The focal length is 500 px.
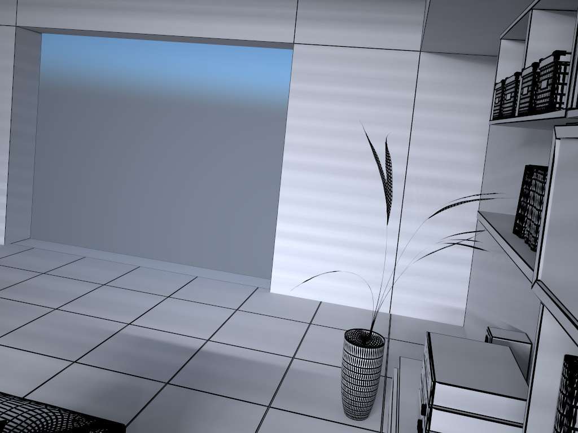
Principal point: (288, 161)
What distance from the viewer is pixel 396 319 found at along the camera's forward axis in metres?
4.12

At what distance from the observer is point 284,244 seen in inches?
174

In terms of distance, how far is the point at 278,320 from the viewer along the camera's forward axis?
12.7 ft

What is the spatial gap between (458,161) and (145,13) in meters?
3.08

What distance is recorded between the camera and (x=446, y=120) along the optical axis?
13.3 feet

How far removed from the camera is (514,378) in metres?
1.75

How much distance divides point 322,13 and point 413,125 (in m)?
1.22

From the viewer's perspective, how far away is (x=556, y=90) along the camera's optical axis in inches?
52.1

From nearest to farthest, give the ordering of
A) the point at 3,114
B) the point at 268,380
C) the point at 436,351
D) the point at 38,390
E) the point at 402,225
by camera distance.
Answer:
the point at 436,351 → the point at 38,390 → the point at 268,380 → the point at 402,225 → the point at 3,114

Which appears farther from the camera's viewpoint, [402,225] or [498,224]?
[402,225]

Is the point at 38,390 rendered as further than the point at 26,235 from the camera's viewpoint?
No

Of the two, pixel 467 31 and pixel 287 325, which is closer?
pixel 467 31

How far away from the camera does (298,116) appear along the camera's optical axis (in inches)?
171

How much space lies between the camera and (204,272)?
192 inches

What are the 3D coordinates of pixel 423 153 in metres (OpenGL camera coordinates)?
(1.11, 0.06, -4.11)

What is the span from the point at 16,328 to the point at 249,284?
1.97m

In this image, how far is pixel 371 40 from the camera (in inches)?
164

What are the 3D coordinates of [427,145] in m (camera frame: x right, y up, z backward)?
(1.14, 0.13, -4.10)

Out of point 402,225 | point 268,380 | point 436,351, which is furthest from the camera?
point 402,225

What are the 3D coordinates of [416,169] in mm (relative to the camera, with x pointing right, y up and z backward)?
(1062, -73, -4131)

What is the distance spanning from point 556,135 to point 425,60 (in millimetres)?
3049

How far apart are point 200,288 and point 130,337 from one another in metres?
1.10

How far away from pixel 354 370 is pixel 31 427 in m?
1.58
